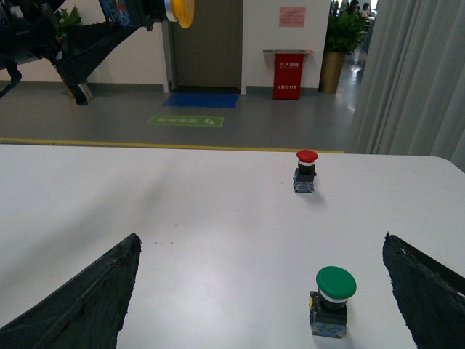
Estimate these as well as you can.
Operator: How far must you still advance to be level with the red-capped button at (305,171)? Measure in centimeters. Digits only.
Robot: 38.4
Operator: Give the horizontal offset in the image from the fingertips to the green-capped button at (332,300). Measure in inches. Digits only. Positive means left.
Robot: -3.3
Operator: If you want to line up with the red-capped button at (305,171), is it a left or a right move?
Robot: right
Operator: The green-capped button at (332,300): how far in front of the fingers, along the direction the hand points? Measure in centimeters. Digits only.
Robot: 10.0
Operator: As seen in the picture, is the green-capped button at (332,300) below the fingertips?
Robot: yes
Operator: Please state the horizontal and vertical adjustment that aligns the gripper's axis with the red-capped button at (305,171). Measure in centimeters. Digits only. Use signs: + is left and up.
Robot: (-12.2, -18.2)
